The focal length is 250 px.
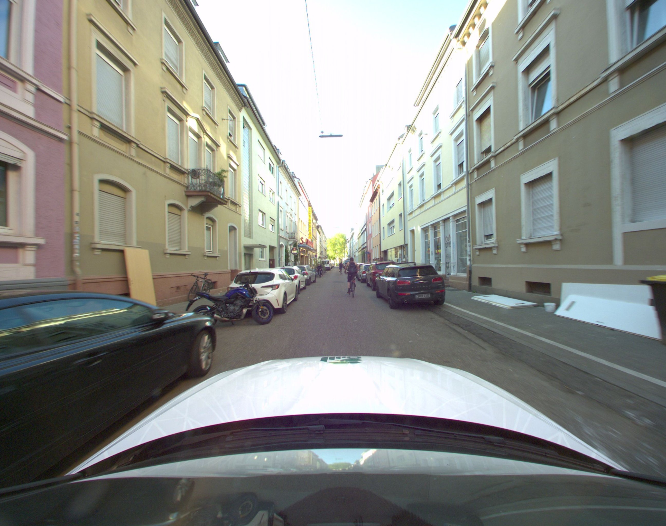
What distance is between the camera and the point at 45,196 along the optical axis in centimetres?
528

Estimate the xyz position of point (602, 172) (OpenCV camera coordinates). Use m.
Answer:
(5.74, -1.91, 5.39)

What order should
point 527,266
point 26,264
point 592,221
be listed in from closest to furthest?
point 26,264
point 592,221
point 527,266

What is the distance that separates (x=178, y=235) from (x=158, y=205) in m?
1.58

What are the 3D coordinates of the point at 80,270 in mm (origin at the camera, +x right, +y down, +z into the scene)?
(-6042, 209, 5863)

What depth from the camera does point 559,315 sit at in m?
5.83

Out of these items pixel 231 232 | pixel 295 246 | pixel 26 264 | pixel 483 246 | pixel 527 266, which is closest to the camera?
pixel 26 264

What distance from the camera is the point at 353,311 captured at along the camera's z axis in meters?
7.69

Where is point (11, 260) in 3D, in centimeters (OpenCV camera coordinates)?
(-618, -3, 472)

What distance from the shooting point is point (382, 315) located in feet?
23.5

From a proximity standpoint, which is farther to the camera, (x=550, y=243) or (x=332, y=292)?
(x=332, y=292)

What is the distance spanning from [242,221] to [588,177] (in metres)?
16.0

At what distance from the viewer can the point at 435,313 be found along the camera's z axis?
7.53 metres

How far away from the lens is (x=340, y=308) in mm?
8158

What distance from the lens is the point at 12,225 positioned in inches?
194

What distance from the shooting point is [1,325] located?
175 centimetres

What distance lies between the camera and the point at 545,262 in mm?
6910

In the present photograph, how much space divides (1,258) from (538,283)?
40.5ft

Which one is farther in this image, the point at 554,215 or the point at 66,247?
the point at 554,215

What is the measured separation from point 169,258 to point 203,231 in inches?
104

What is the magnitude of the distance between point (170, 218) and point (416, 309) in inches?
377

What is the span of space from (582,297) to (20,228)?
39.4ft

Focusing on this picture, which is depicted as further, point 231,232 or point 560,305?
point 231,232
